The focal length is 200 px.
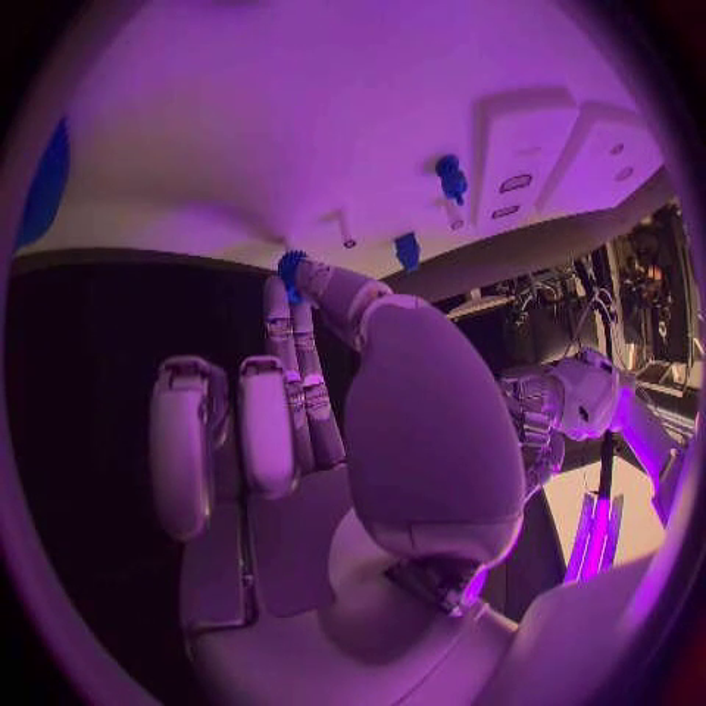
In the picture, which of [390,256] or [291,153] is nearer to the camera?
[291,153]

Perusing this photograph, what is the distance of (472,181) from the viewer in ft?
0.30

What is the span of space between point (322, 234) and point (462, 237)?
146 millimetres

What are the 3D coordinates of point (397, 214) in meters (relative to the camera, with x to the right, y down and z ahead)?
(0.035, -0.077, 0.123)

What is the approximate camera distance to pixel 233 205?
0.08m

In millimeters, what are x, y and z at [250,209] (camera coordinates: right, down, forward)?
(-50, -59, 85)

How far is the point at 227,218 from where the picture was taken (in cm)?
8.3

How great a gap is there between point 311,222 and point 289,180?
0.04 meters

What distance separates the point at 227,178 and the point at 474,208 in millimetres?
158

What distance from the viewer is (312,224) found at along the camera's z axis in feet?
0.37

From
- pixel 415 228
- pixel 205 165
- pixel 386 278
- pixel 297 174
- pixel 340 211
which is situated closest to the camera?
pixel 205 165

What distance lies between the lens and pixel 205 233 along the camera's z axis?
85 millimetres

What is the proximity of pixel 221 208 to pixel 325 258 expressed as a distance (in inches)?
3.79

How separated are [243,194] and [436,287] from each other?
0.39 m

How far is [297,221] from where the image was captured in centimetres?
10.6

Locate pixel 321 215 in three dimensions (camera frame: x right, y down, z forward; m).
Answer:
(-0.016, -0.066, 0.108)

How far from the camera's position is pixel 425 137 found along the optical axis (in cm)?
6.5

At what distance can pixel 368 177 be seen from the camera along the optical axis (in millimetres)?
86

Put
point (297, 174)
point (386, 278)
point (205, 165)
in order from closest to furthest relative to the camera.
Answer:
point (205, 165) < point (297, 174) < point (386, 278)

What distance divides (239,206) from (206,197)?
17 millimetres

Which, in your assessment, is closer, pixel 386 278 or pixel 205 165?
pixel 205 165

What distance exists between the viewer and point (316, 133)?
0.06 metres

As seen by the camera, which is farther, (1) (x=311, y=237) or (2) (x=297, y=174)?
(1) (x=311, y=237)
